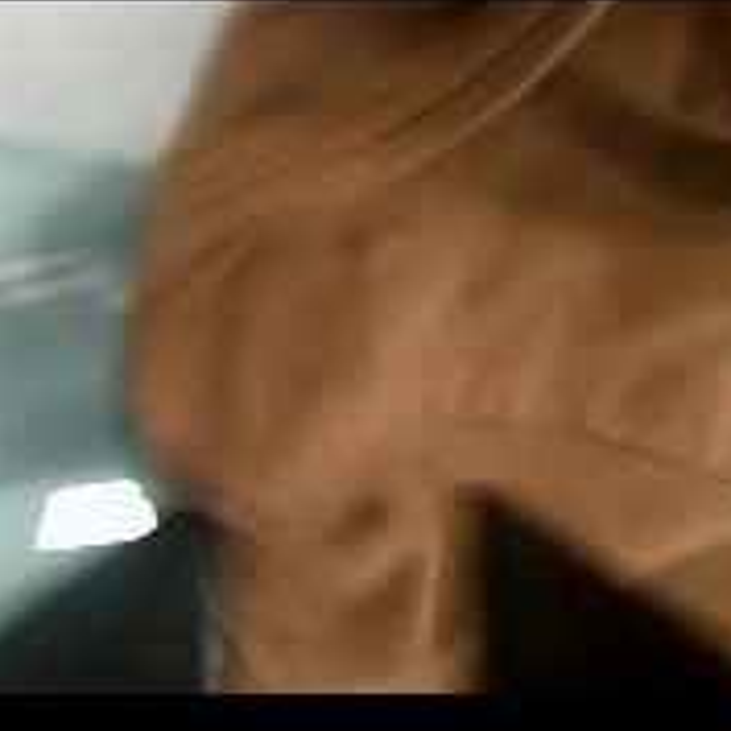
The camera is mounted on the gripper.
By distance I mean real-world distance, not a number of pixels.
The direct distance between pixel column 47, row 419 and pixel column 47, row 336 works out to 14 mm.
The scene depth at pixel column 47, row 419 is 153 mm.
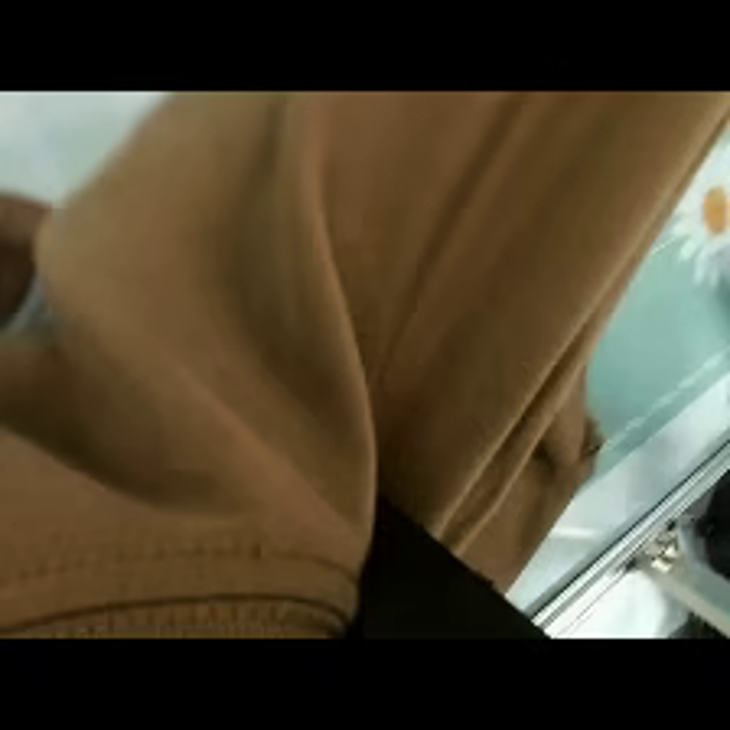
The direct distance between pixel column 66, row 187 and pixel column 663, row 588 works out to 528 mm.
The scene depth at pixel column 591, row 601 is 576 mm.
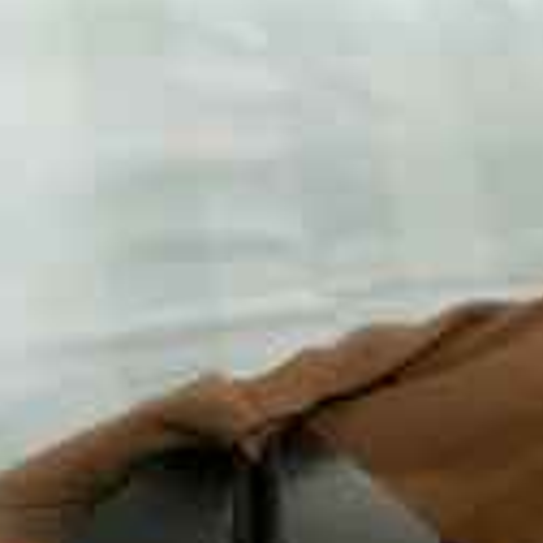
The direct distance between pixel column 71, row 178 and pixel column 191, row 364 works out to 79 mm.
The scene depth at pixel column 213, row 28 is 404 mm.
